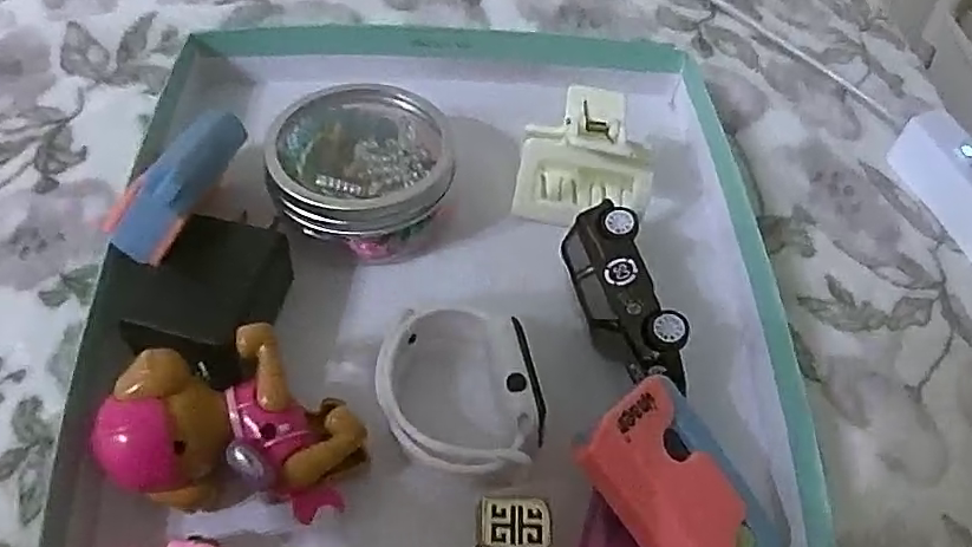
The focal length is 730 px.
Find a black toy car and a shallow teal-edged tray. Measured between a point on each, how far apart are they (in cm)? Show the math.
Black toy car: at (623, 288), depth: about 22.8 cm
Shallow teal-edged tray: at (788, 372), depth: about 22.2 cm
Offset in the image plane: about 6.4 cm
Depth offset = 22.8 - 22.2 = 0.6 cm
Straight-line distance = sqrt(offset in the image plane^2 + depth offset^2) = sqrt(6.4^2 + 0.6^2) = 6.4 cm
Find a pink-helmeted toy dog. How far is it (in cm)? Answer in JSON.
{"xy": [208, 437], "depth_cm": 20.2}
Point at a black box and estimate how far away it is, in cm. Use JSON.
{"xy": [208, 281], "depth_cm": 22.5}
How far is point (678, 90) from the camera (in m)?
0.308
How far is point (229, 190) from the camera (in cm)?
28.2
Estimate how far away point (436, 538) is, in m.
0.217
